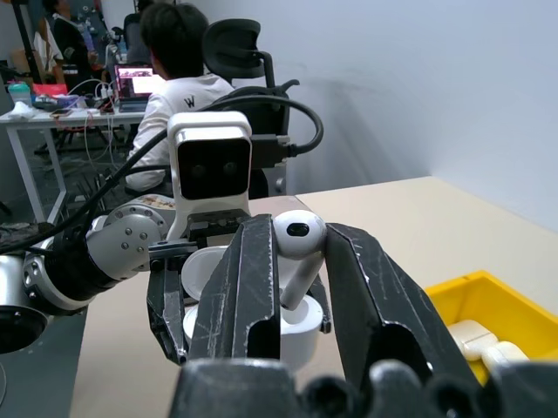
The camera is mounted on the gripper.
In this image, the depth of pixel [64, 313] is roughly 29 centimetres.
Taking depth into account, pixel [122, 272] and pixel [466, 333] are 34 centimetres apart.
The z-distance from the camera to pixel [466, 333] is 36 centimetres.
A string stretched from pixel [64, 313] to pixel [461, 344] would measure 37 centimetres.
Relative to the camera, pixel [122, 272] sits at a depth of 27 centimetres.
